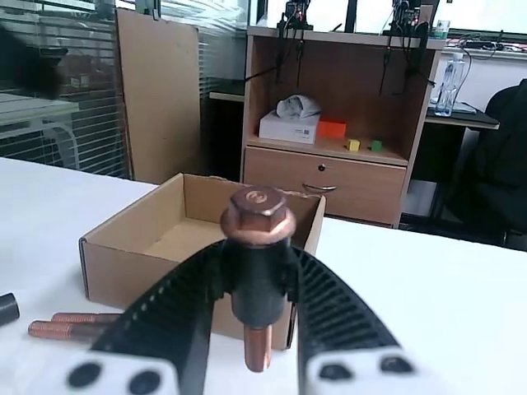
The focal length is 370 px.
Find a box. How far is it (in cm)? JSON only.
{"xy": [297, 131], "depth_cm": 126.0}
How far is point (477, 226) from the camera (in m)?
1.73
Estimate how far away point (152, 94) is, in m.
1.30
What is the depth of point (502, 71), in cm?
182.6
